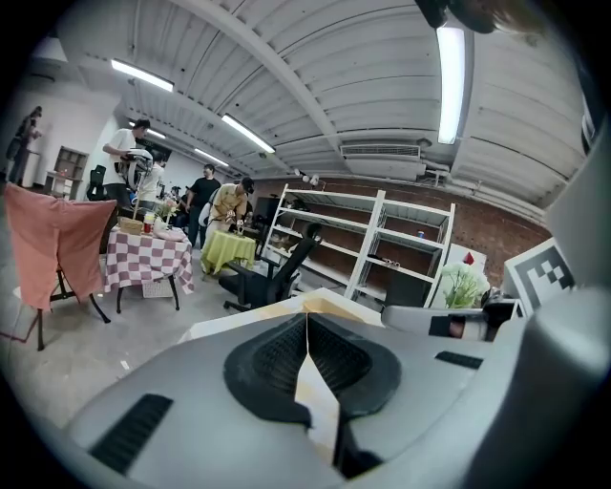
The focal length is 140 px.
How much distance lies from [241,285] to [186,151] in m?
5.910

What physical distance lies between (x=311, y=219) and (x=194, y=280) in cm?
234.2

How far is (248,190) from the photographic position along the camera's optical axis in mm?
1773

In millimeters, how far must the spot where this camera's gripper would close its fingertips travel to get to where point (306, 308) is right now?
275

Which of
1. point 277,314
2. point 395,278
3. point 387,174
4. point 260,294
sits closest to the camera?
point 277,314

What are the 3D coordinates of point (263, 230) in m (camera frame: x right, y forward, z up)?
(-1.100, 3.684, 0.350)

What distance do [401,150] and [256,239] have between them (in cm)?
368.6

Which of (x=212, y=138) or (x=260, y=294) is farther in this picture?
(x=212, y=138)

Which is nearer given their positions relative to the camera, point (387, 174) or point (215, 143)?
point (387, 174)

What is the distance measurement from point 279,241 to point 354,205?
1670 mm

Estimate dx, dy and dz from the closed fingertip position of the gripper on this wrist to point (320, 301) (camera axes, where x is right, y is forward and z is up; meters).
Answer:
(0.039, 0.312, -0.122)

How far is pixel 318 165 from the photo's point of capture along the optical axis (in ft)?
11.309

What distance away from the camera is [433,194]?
6.274ft

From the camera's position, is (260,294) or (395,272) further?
(395,272)

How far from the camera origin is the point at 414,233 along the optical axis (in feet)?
6.625

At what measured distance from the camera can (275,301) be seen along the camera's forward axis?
3.516ft

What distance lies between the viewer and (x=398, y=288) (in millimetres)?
1305

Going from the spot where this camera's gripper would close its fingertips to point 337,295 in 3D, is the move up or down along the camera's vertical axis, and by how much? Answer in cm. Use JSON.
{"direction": "down", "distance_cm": 18.8}

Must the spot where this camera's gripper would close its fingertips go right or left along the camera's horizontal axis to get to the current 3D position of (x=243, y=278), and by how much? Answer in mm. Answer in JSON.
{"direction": "left", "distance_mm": 451}

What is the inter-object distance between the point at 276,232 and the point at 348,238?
5.228 feet

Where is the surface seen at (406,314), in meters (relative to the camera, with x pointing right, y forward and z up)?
(0.097, 0.114, -0.068)

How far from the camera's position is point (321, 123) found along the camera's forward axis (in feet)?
5.833

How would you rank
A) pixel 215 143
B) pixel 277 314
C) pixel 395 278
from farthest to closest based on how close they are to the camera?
pixel 215 143
pixel 395 278
pixel 277 314

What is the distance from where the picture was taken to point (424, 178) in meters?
1.918

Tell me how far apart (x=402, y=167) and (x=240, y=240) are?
2.610 meters

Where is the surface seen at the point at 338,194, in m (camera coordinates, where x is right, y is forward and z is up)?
(0.552, 2.281, 0.822)

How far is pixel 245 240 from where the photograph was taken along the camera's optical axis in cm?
176.7
